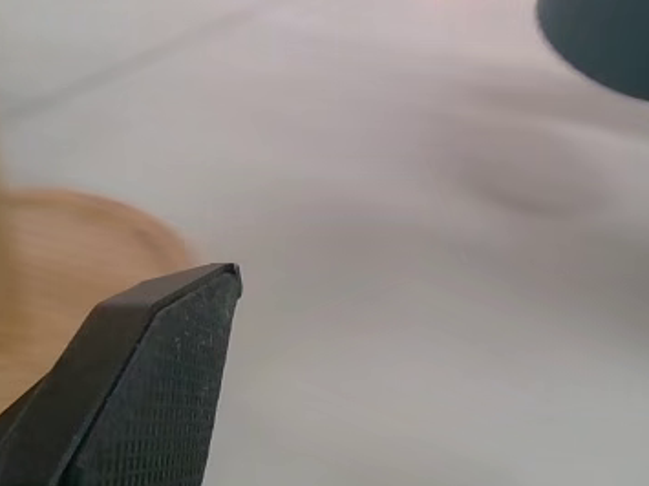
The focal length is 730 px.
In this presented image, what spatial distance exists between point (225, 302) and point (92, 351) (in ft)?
0.094

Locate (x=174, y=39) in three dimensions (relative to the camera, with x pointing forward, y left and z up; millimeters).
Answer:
(421, 84, 117)

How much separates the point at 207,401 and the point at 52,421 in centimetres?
2.8

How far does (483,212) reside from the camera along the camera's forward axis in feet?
0.947

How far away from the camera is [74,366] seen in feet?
0.235

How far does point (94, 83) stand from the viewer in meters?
0.367

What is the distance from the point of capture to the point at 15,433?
2.55 inches

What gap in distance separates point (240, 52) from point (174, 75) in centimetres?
5.0

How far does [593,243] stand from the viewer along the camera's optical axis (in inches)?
10.73

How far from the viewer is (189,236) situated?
0.266m

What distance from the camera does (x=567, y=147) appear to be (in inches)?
13.46

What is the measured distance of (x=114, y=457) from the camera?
0.220 feet

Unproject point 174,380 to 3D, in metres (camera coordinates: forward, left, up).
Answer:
(0.080, 0.016, -0.015)

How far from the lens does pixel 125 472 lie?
0.069 m

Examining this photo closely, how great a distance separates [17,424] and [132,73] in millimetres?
337

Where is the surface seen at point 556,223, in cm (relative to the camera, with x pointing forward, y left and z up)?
(28.4, -9.5, 0.8)
